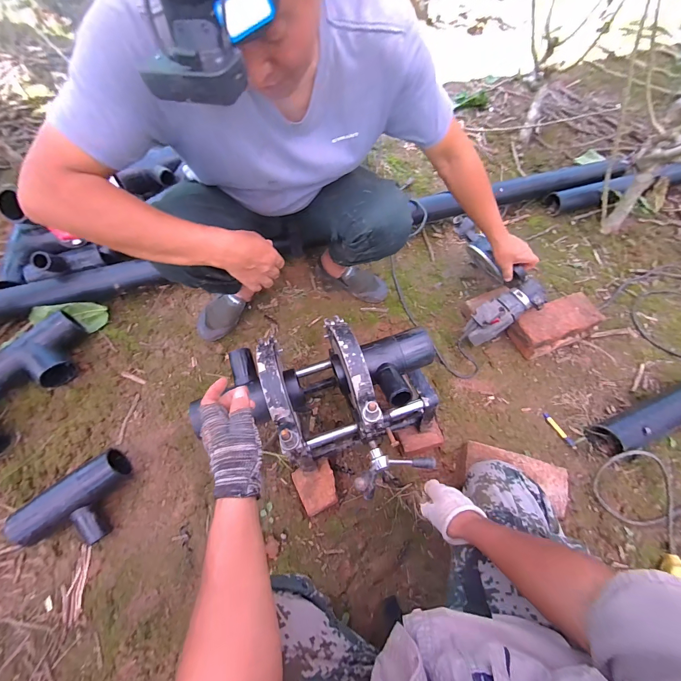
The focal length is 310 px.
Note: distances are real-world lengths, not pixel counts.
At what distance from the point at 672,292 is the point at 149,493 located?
1856 millimetres

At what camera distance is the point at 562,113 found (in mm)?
1637

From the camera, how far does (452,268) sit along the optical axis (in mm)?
1135

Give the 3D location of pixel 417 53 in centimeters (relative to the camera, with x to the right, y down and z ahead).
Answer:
(12.4, -46.2, 50.5)

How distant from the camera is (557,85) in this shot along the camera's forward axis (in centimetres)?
171.4

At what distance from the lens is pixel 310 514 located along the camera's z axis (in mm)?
762

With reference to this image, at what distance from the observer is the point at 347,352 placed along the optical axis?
595 mm

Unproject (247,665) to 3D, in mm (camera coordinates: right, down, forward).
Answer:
(-89, 311, 301)

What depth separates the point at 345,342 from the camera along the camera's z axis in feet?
1.994

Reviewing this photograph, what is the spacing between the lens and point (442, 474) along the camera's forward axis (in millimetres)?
857

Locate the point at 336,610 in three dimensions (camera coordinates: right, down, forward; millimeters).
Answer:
(-8, 599, 697)

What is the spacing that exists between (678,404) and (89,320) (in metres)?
1.781

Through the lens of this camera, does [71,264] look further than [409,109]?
Yes

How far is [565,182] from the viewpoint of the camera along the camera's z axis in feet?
4.321

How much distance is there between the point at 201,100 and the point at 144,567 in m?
0.912

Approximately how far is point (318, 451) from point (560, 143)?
1.959 m

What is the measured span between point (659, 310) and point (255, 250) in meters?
1.403

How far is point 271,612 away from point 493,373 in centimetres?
85.6

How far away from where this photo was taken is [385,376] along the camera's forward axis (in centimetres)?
63.6

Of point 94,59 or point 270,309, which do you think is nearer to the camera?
point 94,59

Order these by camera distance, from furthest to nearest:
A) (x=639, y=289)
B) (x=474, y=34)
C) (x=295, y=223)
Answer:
(x=474, y=34) > (x=639, y=289) > (x=295, y=223)

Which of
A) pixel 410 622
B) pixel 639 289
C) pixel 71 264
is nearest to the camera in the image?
pixel 410 622
